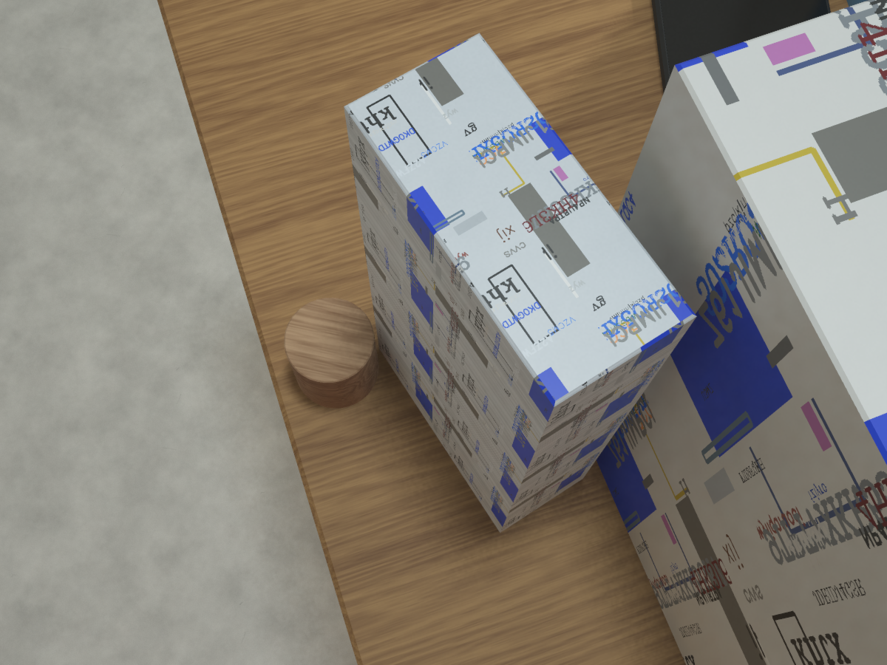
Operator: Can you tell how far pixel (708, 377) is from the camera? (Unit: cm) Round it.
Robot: 25 cm
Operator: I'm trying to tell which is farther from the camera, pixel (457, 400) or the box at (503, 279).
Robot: pixel (457, 400)
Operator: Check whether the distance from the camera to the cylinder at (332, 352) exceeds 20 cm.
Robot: yes
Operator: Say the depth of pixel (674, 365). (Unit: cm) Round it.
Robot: 27 cm
